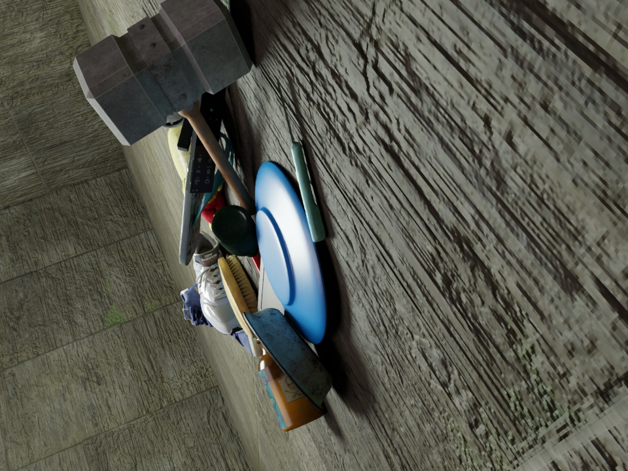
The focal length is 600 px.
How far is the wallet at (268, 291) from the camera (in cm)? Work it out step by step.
Opposite edges: (261, 259), (283, 314)
True size parallel to the image plane ≈ 8.5 cm
Size in pixels = √((283 − 261)² + (314 − 259)²) = 59 px
Depth = focal length × true size ÷ size in pixels = 600 × 8.5 ÷ 59 = 86.4 cm
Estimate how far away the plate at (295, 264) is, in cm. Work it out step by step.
Opposite edges: (265, 161), (310, 342)
True size parallel to the image plane ≈ 22.3 cm
Size in pixels = √((310 − 265)² + (342 − 161)²) = 187 px
Depth = focal length × true size ÷ size in pixels = 600 × 22.3 ÷ 187 = 71.6 cm
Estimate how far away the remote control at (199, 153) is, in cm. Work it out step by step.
Opposite edges: (212, 94), (198, 193)
True size parallel to the image plane ≈ 13.0 cm
Size in pixels = √((212 − 198)² + (193 − 94)²) = 100 px
Depth = focal length × true size ÷ size in pixels = 600 × 13.0 ÷ 100 = 78.0 cm
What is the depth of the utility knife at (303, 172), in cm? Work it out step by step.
Opposite edges: (276, 82), (317, 243)
True size parallel to the image plane ≈ 16.0 cm
Size in pixels = √((317 − 276)² + (243 − 82)²) = 166 px
Depth = focal length × true size ÷ size in pixels = 600 × 16.0 ÷ 166 = 57.8 cm
